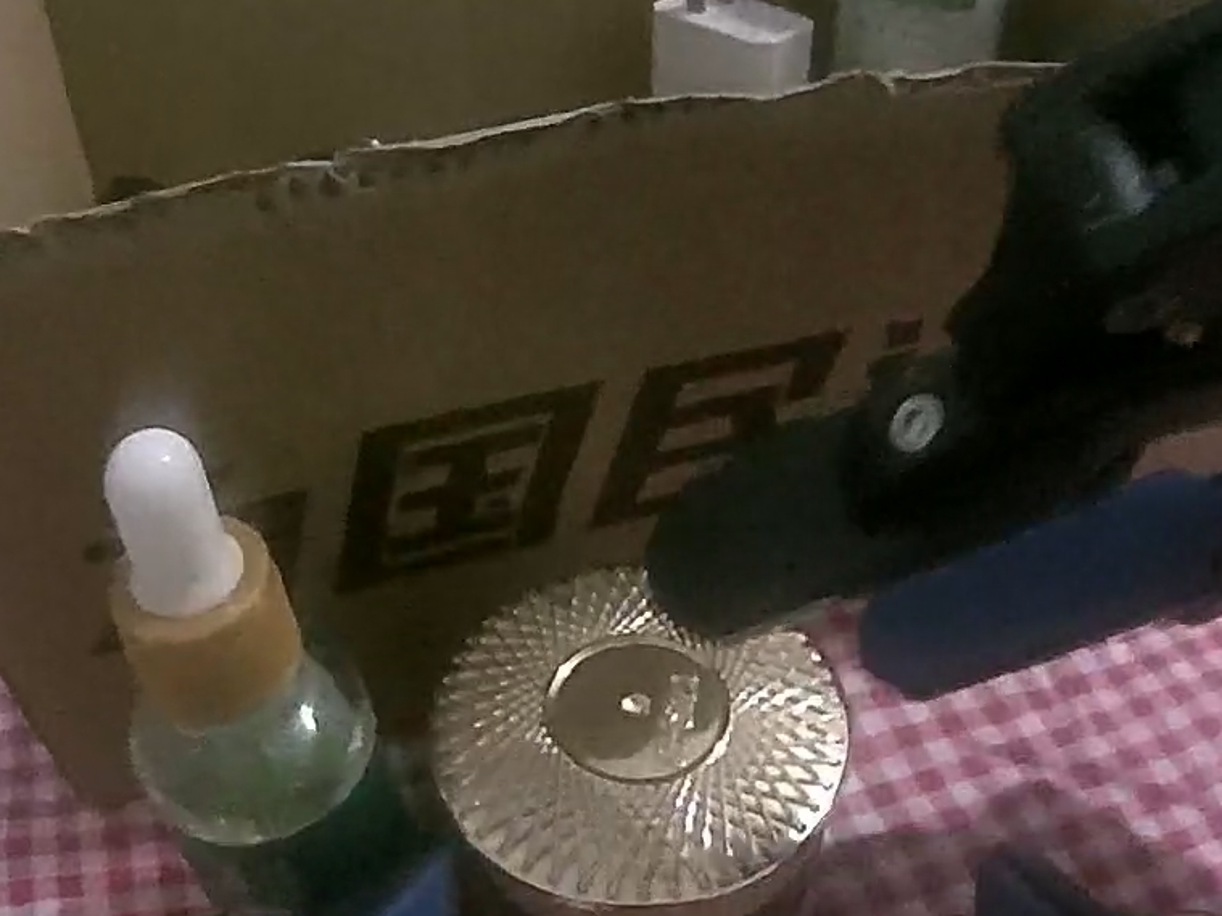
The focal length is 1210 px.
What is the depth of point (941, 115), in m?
0.152
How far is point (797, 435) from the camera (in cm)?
12.9
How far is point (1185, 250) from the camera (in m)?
0.072
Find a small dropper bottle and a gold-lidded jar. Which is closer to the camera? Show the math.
Small dropper bottle: pixel (250, 734), depth ~ 13.1 cm
Gold-lidded jar: pixel (635, 778), depth ~ 15.2 cm
Depths: 13.1 < 15.2
Closer to the camera: small dropper bottle
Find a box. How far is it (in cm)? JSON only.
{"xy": [348, 255], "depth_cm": 13.3}
